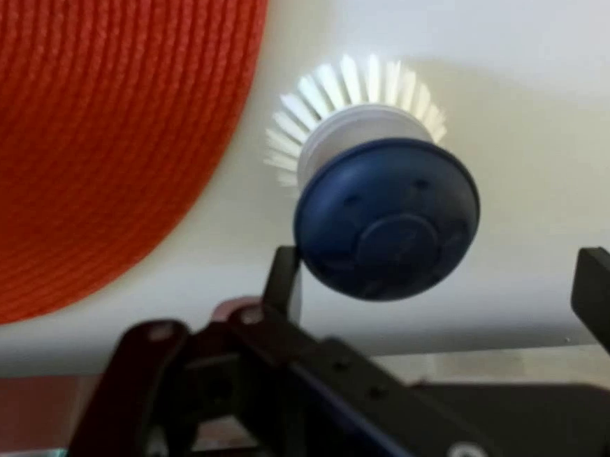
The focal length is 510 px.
| range the brush at pixel (370, 177) to the table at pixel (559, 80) (centimetres) | 11.8 |
| the brush z-depth (centimetres) | 14.0 |
| the brush width across (centimetres) | 4.6 |
| the table camera depth (centimetres) | 21.2 |
